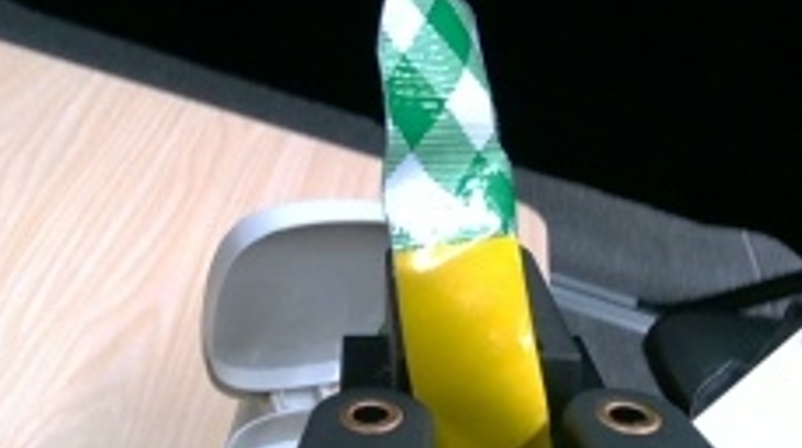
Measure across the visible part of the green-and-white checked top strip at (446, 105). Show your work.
Real size ≈ 1.2 cm
Opposite edges: (387, 113), (488, 100)
Size in the image = √((488 - 387)² + (113 - 100)²) = 102 px
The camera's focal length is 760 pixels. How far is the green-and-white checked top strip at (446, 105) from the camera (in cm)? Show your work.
Distance from the camera = focal length × real size / size in the image = 760 × 1.2 / 102 = 8.9 cm
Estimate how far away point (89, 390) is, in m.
0.37
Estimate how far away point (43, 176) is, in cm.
47.7
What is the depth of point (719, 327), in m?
0.51
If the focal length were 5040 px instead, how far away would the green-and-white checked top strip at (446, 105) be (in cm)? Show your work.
Distance from the camera = focal length × real size / size in the image = 5040 × 1.2 / 102 = 59.3 cm
